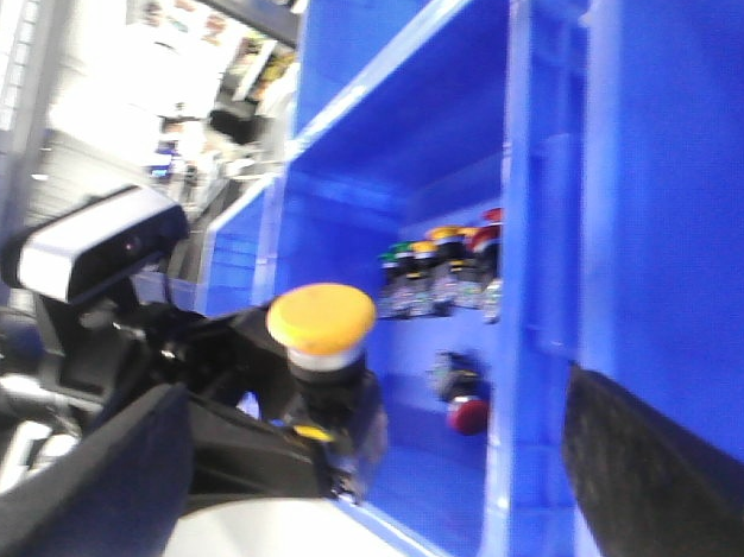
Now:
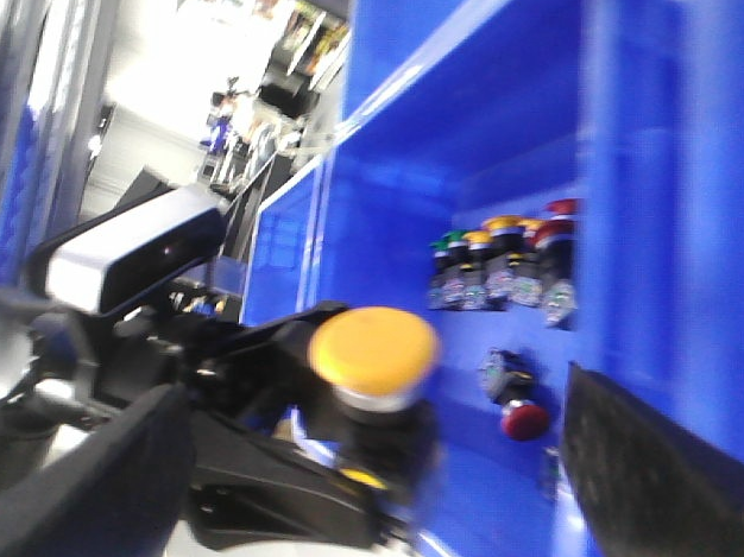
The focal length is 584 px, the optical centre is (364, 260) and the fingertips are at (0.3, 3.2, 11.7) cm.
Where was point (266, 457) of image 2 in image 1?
[224, 423]
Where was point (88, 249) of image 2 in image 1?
[58, 241]
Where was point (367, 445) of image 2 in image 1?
[315, 405]
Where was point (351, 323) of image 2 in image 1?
[300, 296]
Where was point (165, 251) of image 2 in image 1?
[128, 247]
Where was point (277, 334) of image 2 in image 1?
[233, 321]
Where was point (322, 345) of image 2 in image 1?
[275, 313]
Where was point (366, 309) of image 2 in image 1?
[314, 285]
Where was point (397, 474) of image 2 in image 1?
[342, 427]
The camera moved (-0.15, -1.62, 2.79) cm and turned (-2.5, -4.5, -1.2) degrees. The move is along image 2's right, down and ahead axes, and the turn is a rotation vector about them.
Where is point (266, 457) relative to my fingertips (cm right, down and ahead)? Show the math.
In image 1: (224, 423)
Lens distortion: small
Corrected for the turn = (224, 423) rotated by (2.5, 4.5, 1.2) degrees = (270, 391)
Shift in y = 391 - 457 = -66 px
Pixels from centre = 391 - 260 = 131 px
Depth = (focal length * move down - pixels from centre * move ahead) / shift = (584 * (-1.62) - 131 * 2.79) / (-66) = (-946.08 - 365.49) / (-66) = -1311.57 / (-66) = 19.9 cm
Right of the camera = (x - centre x) * depth / focal length = (266 - 364) * 19.9 / 584 = -3.3 cm
Down from the camera = (y - centre y) * depth / focal length = (457 - 260) * 19.9 / 584 = 6.7 cm
From the fingertips = (right, down, depth) - fingertips = (-3.3, 6.7, 19.9) - (0.3, 3.2, 11.7) = (-3.6, 3.5, 8.2) cm
Between the fingers? no
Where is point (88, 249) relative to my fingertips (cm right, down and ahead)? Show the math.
In image 1: (58, 241)
Lens distortion: small
Corrected for the turn = (58, 241) rotated by (2.5, 4.5, 1.2) degrees = (114, 211)
Shift in y = 211 - 249 = -38 px
Pixels from centre = 211 - 260 = -49 px
Depth = (focal length * move down - pixels from centre * move ahead) / shift = (584 * (-1.62) - (-49) * 2.79) / (-38) = (-946.08 - (-136.71)) / (-38) = -809.37 / (-38) = 21.3 cm
Right of the camera = (x - centre x) * depth / focal length = (88 - 364) * 21.3 / 584 = -10.1 cm
Down from the camera = (y - centre y) * depth / focal length = (249 - 260) * 21.3 / 584 = -0.4 cm
From the fingertips = (right, down, depth) - fingertips = (-10.1, -0.4, 21.3) - (0.3, 3.2, 11.7) = (-10.4, -3.6, 9.6) cm
Between the fingers? no
